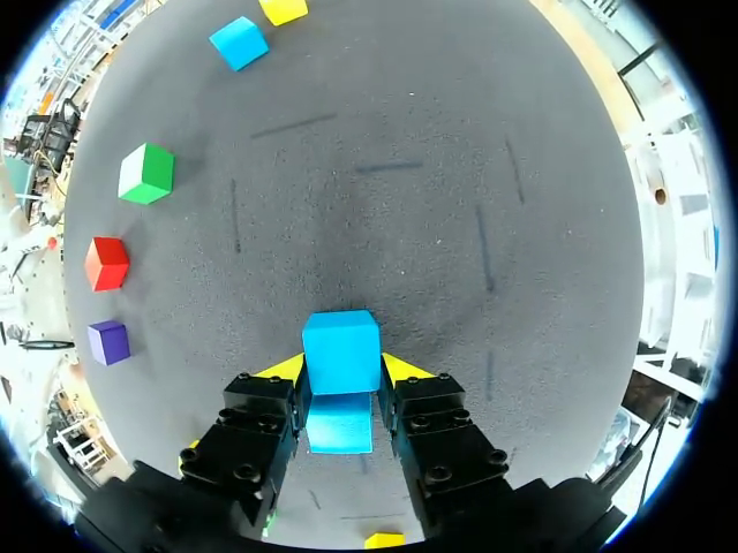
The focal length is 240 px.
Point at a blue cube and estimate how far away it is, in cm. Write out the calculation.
Position in the image: (339, 340)
Edge pixels: (305, 355), (379, 350)
Span in the image = √((379 - 305)² + (355 - 350)²) = 74 px
Physical span ≈ 2.8 cm
Distance = focal length · physical span / span in the image = 240 · 2.8 / 74 = 9.1 cm
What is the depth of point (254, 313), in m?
0.122
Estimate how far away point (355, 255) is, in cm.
11.8
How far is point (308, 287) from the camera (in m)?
0.120
